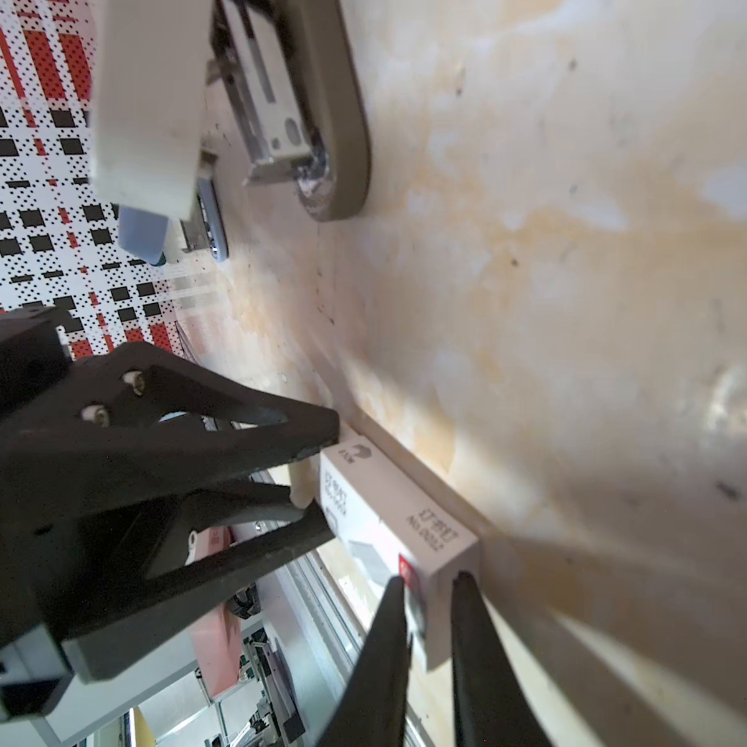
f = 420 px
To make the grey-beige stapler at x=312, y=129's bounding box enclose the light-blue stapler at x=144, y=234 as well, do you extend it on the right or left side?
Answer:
Left.
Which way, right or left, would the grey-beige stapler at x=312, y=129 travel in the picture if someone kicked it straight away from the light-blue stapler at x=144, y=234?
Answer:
Right.
